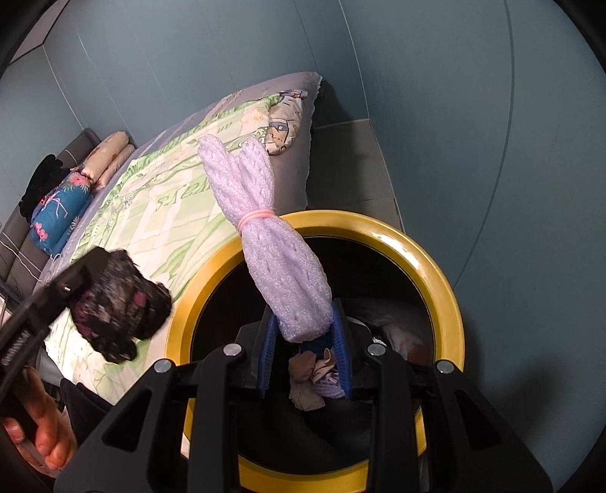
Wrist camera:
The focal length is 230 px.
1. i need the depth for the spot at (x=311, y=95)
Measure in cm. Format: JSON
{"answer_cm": 98.3}
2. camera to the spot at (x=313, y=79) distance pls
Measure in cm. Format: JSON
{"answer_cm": 114.7}
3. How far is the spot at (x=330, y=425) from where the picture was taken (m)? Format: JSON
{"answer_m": 0.310}
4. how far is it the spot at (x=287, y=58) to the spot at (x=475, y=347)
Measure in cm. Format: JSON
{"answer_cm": 171.8}
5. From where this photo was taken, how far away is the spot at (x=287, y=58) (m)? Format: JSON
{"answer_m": 1.177}
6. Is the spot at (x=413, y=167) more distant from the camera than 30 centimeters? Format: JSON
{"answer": true}
